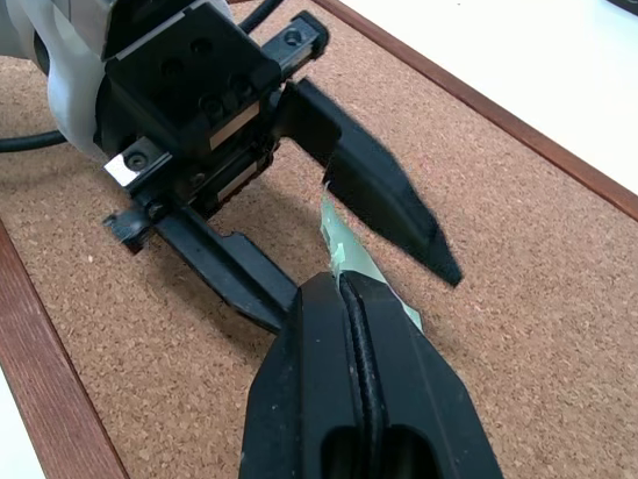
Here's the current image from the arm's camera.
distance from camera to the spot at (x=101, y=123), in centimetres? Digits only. 13.5
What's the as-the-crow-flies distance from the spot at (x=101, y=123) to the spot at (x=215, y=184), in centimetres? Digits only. 3.9
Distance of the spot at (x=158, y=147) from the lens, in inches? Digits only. 4.9
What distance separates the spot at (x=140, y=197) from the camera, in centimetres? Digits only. 12.9
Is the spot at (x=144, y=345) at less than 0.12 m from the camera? No
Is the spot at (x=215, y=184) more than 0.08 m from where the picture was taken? Yes
